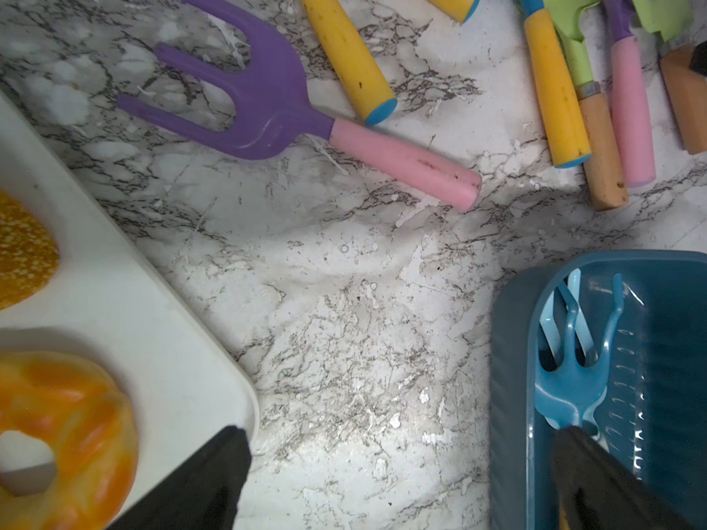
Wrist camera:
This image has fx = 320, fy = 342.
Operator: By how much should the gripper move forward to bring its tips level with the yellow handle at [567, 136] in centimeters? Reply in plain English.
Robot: About 17.6 cm, forward only.
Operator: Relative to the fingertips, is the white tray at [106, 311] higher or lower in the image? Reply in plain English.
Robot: In the image, the white tray at [106, 311] appears higher than the fingertips.
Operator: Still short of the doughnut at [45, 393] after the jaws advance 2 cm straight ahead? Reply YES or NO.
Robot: YES
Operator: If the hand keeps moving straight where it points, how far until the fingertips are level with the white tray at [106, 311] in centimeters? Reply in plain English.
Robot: 8.6 cm in the pointing direction.
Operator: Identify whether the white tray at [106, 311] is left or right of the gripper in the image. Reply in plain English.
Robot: Left, no doubt.
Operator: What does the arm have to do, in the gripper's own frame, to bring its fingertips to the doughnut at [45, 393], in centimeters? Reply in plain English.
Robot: Go 16.9 cm left, 3.7 cm down and 4.9 cm forward.
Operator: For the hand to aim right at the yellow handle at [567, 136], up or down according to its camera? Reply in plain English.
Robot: Camera frame says up.
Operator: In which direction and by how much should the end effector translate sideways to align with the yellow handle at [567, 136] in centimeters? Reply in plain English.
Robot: 12.0 cm right.
